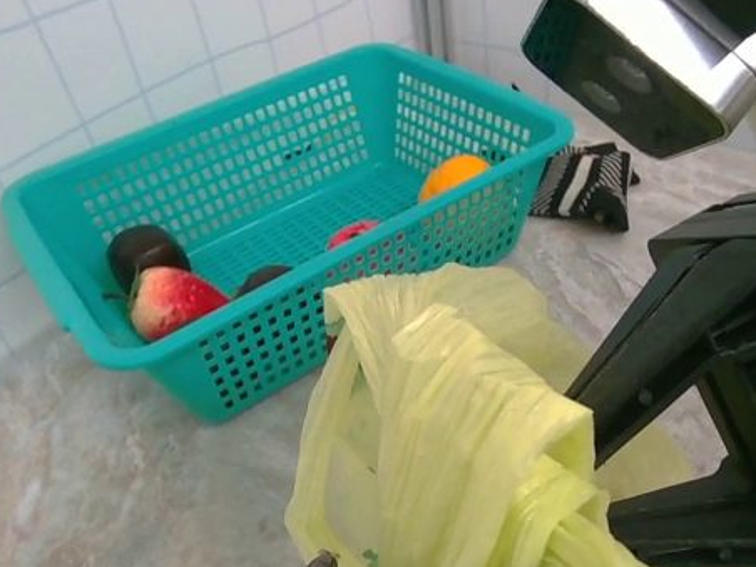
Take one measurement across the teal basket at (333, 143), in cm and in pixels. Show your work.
Real span ~ 35.2 cm
Opposite edges: (61, 323), (569, 120)
Span in pixels = sqrt((569 - 61)**2 + (323 - 120)**2) = 547 px
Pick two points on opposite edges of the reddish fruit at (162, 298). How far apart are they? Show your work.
Real span ~ 5.5 cm
Opposite edges: (131, 315), (201, 279)
Span in pixels = sqrt((201 - 131)**2 + (315 - 279)**2) = 79 px
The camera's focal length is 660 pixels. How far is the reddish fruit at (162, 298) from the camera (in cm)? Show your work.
Distance from the camera = focal length * real span / span in pixels = 660 * 5.5 / 79 = 45.9 cm
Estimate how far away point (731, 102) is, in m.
0.111
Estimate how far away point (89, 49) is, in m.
0.502
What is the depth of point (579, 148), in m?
0.624
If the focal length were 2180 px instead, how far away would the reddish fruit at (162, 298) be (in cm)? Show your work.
Distance from the camera = focal length * real span / span in pixels = 2180 * 5.5 / 79 = 151.8 cm
